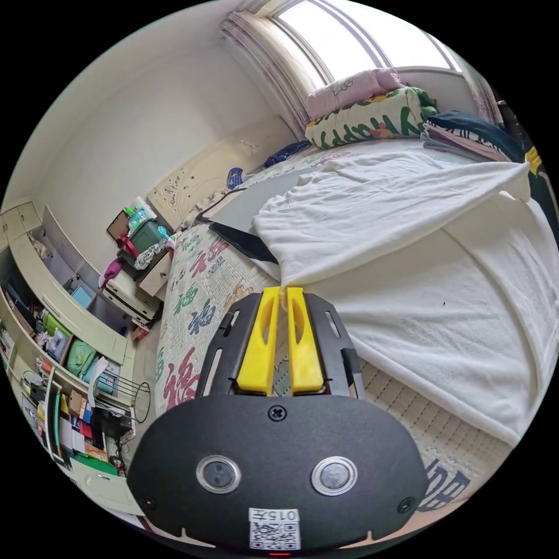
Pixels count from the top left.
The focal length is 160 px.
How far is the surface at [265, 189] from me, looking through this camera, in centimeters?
~81.3 centimeters
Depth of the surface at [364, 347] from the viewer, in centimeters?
~14.4 centimeters
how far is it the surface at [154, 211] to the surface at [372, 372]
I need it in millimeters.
~2491 millimeters
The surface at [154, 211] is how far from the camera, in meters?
~1.582 meters
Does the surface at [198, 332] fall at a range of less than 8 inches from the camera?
No
